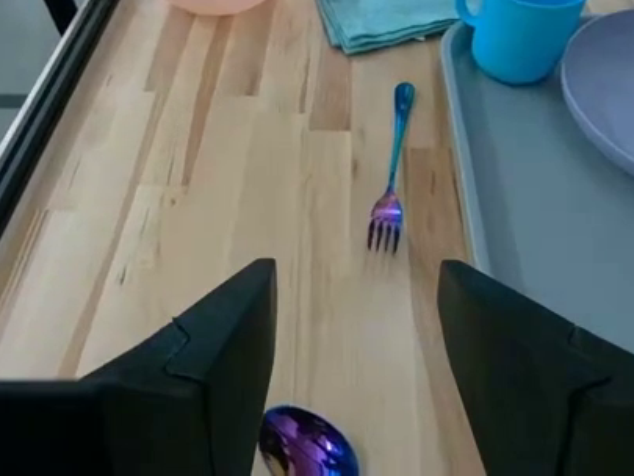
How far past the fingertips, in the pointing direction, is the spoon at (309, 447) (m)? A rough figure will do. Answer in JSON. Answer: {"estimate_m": 0.12}
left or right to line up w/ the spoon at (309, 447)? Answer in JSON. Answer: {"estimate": "left"}
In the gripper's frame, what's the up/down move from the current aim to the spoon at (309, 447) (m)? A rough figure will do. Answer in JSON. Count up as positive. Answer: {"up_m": -0.17}
